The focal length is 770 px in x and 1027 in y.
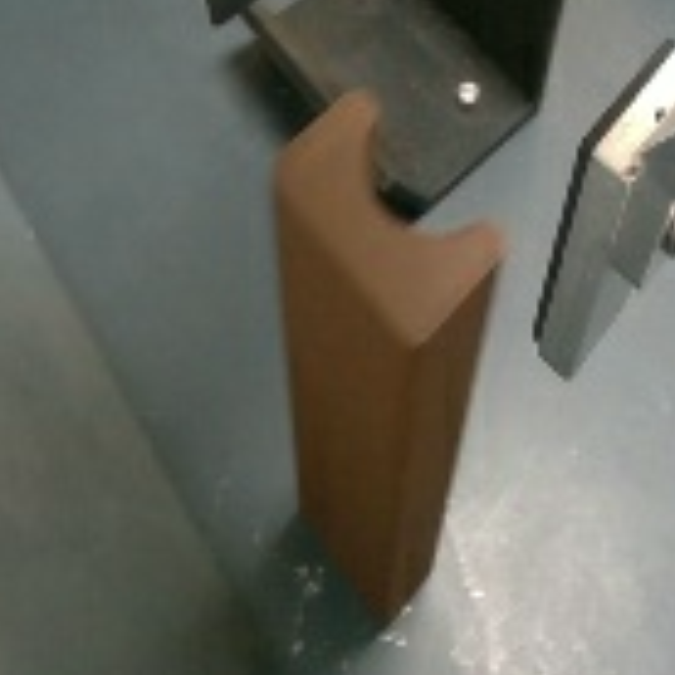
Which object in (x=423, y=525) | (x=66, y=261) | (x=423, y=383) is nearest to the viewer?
(x=423, y=383)

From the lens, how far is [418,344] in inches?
5.92

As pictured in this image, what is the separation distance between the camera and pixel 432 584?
285 mm

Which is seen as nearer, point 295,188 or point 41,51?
point 295,188

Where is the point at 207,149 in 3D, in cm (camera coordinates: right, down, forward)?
(-6.3, -6.9, 36.8)

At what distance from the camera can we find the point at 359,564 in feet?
0.855

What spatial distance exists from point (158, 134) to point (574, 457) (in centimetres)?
22.3

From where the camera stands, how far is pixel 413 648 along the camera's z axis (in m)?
0.276

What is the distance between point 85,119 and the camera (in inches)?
14.80

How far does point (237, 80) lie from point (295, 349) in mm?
211

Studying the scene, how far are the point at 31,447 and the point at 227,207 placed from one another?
13.0cm

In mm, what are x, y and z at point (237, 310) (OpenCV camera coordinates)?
(-43, -9, 331)

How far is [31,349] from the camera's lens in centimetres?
28.8

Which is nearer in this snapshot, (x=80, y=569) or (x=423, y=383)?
(x=423, y=383)

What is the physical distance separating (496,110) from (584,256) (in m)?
0.255

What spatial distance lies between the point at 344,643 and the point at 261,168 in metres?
0.170

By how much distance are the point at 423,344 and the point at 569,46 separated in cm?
29.0

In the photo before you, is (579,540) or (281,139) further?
(281,139)

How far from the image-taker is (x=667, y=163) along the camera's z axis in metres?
0.108

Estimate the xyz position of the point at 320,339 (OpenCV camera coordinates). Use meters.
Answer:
(-0.004, 0.000, 0.186)

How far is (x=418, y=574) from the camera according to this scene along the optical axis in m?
0.265

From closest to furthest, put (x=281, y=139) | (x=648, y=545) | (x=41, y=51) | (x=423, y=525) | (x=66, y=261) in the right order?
(x=423, y=525), (x=648, y=545), (x=66, y=261), (x=281, y=139), (x=41, y=51)

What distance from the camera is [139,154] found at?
0.366 m
